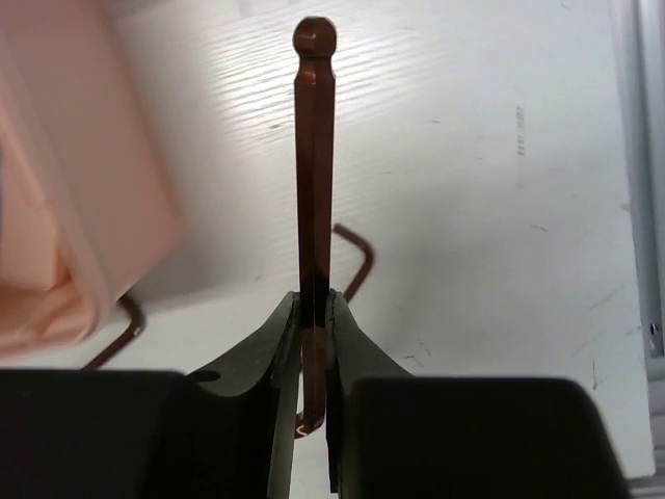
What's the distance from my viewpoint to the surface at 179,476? 3.7 cm
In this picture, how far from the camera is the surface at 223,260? 27.4 cm
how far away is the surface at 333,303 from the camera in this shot 12.9 cm
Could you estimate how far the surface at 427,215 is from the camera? 25.1 cm
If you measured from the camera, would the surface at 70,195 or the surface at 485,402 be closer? The surface at 485,402
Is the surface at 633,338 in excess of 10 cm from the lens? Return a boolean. True
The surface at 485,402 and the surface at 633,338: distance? 29.4 cm
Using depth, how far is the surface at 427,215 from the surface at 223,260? 13.7 cm
